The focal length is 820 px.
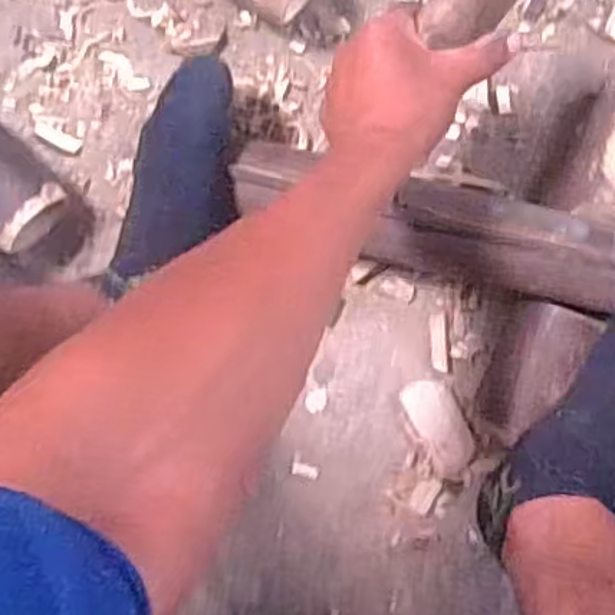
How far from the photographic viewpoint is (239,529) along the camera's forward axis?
648 millimetres

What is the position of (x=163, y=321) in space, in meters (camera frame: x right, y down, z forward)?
(-0.052, 0.003, 0.322)

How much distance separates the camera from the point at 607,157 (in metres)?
0.572

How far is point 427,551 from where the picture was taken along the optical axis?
637mm

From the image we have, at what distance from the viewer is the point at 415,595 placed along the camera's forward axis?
2.093 ft

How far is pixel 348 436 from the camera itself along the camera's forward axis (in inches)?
25.27

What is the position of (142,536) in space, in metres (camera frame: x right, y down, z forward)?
(-0.051, 0.071, 0.294)

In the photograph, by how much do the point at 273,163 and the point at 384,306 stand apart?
0.145 meters

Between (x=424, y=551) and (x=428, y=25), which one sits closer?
(x=428, y=25)

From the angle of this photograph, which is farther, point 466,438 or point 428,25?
point 466,438

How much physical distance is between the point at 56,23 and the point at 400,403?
0.393 metres

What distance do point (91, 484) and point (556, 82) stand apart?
0.484 meters

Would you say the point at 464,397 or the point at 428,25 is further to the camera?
the point at 464,397

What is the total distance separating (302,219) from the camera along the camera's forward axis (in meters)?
0.385

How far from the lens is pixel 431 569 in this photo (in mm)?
638

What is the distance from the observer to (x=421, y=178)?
62.4 centimetres

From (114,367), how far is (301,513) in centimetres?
36.8

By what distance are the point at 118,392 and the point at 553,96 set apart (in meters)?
0.451

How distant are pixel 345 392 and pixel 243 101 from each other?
236 millimetres

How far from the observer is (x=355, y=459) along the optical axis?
25.23 inches

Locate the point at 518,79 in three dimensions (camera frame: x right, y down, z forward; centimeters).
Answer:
(16.8, -18.1, 62.1)
